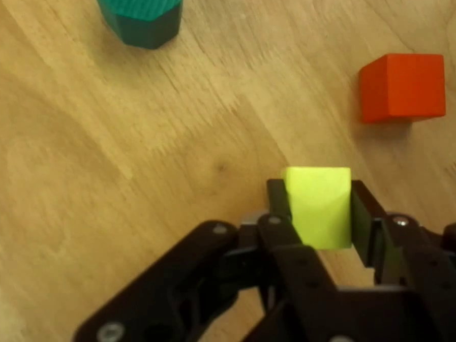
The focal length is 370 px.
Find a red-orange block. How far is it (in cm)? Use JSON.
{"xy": [410, 87], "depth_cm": 18.7}
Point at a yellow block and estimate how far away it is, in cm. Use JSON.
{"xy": [318, 210], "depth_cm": 14.8}
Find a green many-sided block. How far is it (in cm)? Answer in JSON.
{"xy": [141, 11], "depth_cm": 15.4}
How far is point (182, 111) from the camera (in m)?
0.194
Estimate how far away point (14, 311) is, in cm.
17.8
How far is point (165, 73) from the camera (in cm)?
19.3
